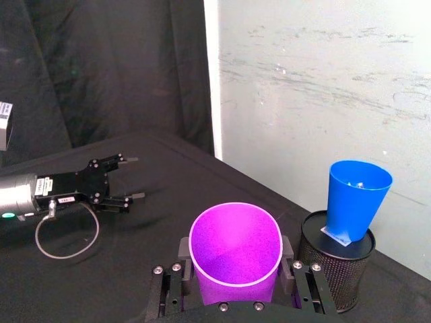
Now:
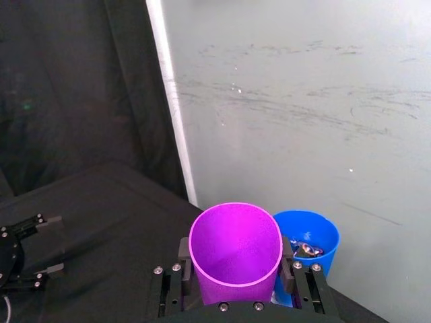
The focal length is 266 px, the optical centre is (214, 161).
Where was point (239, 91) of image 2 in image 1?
[283, 71]
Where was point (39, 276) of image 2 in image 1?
[126, 199]
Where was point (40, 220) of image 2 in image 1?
[121, 158]
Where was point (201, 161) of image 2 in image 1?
[234, 138]
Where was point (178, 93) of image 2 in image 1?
[220, 70]
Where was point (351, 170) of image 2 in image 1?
[384, 152]
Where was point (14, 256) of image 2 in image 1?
[106, 182]
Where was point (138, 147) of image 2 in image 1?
[179, 117]
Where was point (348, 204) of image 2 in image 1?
hidden
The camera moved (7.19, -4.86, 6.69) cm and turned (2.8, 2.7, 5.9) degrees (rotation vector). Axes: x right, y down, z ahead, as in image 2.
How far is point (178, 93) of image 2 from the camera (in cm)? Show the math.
Same point in image 1: (220, 70)
Lens distortion: small
Without the rotation = (220, 70) rotated by (-2.8, -2.7, -5.9) degrees = (199, 85)
Disparity in x = 199 - 178 = 21 px
Pixels from centre = 199 - 214 = -15 px
Depth = (focal length × move right - pixels from centre × move ahead) / disparity = (266 × 7.19 - (-15) × 6.69) / 21 = (1912.54 - (-100.35)) / 21 = 2012.89 / 21 = 95.9 cm
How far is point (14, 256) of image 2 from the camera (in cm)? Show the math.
Same point in image 1: (106, 182)
Lens distortion: small
Without the rotation = (106, 182) rotated by (-2.8, -2.7, -5.9) degrees = (94, 208)
Disparity in x = 94 - 14 = 80 px
Pixels from centre = 94 - 214 = -120 px
Depth = (focal length × move right - pixels from centre × move ahead) / disparity = (266 × 7.19 - (-120) × 6.69) / 80 = (1912.54 - (-802.8)) / 80 = 2715.34 / 80 = 33.9 cm
